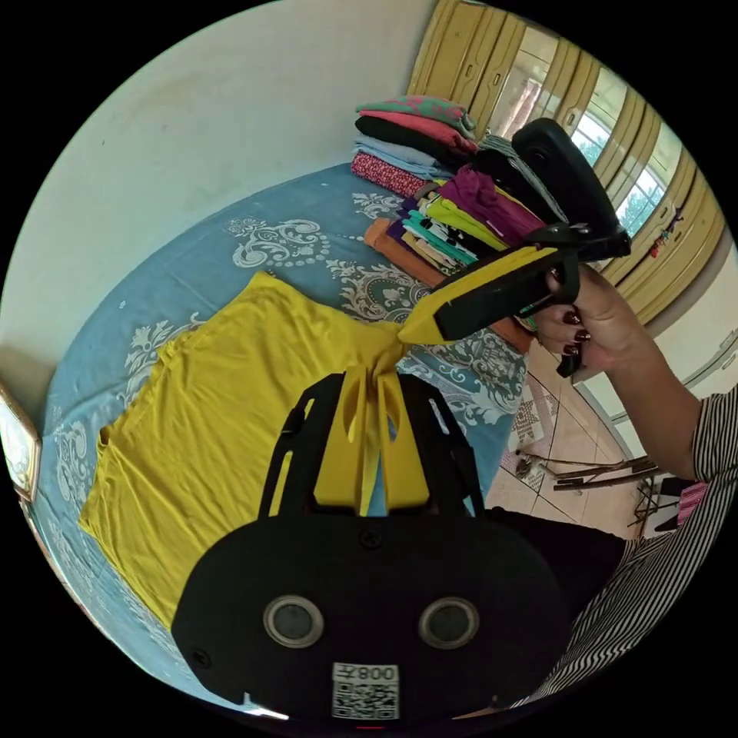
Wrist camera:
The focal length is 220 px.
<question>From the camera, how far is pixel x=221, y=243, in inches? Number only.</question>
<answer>18.3</answer>
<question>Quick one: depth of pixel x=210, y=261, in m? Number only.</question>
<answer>0.431</answer>
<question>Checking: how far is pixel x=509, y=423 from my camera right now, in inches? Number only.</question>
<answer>15.1</answer>
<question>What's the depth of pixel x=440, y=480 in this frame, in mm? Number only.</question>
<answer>66</answer>
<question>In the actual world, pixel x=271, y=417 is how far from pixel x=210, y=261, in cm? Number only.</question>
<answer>47.0</answer>
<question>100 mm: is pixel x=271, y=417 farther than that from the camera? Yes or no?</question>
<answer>yes</answer>
